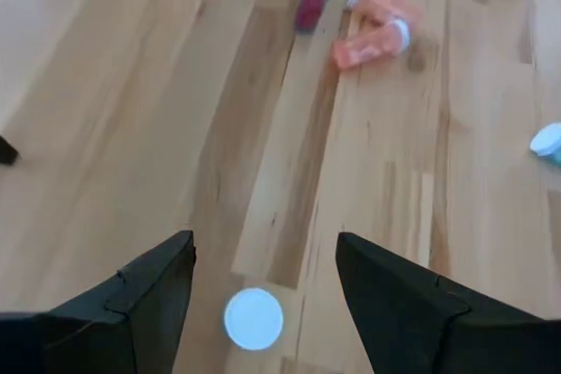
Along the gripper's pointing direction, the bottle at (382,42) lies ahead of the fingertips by 21.5 centimeters.
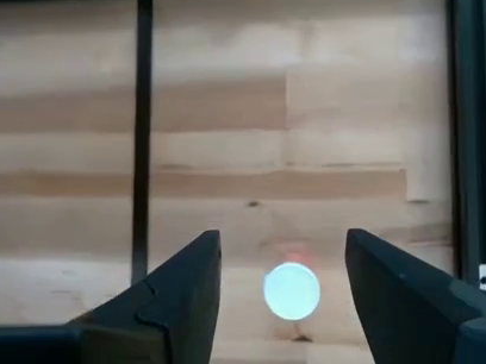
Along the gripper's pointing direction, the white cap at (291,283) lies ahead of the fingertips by 6.0 centimeters.
